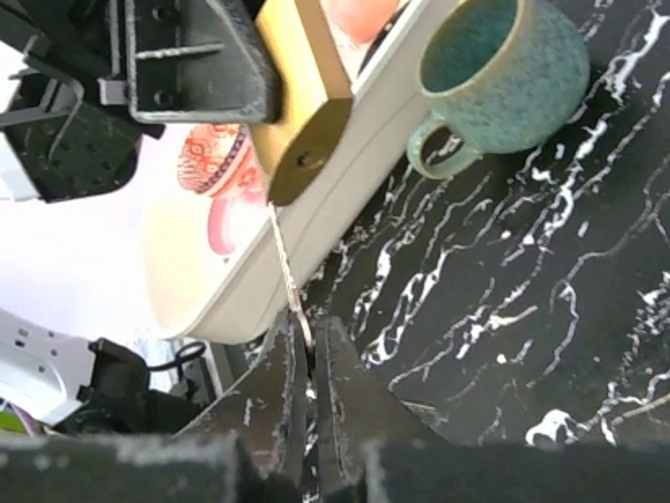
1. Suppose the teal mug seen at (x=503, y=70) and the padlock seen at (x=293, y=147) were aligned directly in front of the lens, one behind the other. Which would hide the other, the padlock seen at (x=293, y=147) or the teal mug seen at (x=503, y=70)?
The padlock
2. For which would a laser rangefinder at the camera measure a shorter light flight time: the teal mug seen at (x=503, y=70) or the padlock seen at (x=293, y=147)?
The padlock
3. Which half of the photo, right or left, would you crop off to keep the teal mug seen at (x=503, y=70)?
Left
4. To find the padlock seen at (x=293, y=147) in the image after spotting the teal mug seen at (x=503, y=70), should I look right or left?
Left
